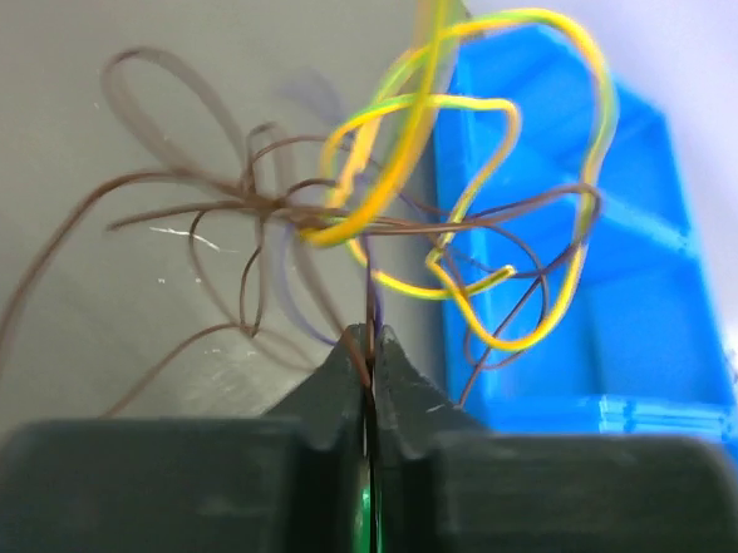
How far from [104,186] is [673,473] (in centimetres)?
29.8

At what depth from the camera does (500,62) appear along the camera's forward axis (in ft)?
1.36

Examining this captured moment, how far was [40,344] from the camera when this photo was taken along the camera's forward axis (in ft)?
0.77

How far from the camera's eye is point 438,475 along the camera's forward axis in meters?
0.03

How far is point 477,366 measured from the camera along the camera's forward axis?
323mm

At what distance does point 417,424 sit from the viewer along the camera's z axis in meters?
0.08

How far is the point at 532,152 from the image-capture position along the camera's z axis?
0.54m

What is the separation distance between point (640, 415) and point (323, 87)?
32.8cm

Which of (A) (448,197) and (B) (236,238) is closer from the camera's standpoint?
(B) (236,238)

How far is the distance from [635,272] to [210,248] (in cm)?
38.6

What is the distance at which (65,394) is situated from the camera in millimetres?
236

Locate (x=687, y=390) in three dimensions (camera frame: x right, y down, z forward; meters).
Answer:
(0.276, 0.099, 0.422)

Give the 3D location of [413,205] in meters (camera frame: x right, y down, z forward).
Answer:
(0.036, -0.058, 0.396)

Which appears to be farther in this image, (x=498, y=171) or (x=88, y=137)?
(x=498, y=171)

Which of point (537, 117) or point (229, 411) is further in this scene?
point (537, 117)

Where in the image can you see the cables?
(441, 212)

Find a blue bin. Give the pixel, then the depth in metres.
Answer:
[641,260], 0.435 metres

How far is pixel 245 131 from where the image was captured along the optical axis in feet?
1.10

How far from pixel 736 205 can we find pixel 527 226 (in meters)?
0.36
